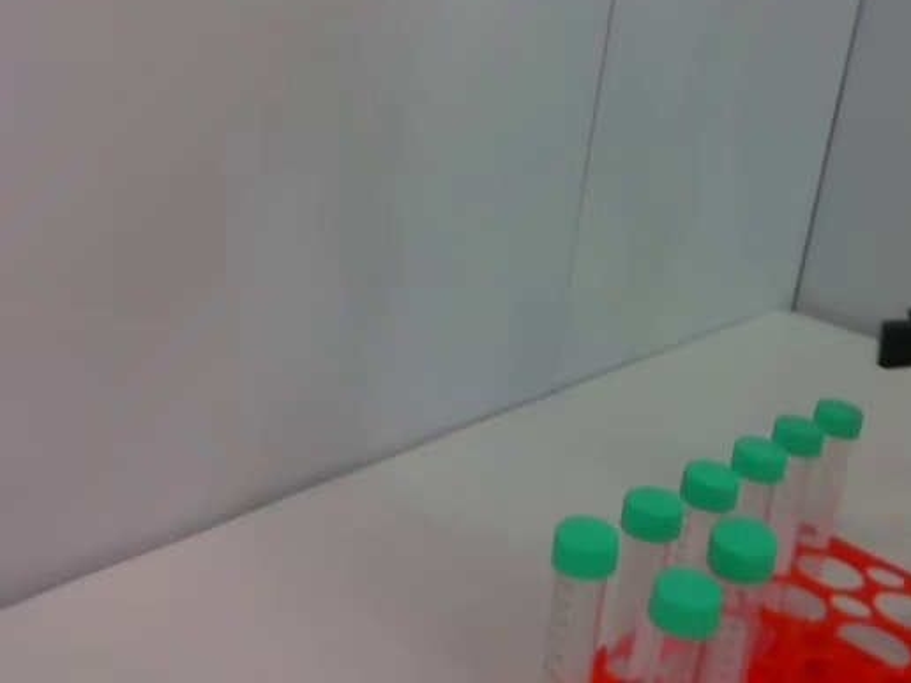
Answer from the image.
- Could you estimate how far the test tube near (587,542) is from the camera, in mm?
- 322 millimetres
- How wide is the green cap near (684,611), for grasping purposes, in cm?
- 2 centimetres
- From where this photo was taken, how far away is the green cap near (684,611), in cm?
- 30 centimetres
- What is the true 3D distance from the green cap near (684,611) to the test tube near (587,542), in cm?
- 4 centimetres
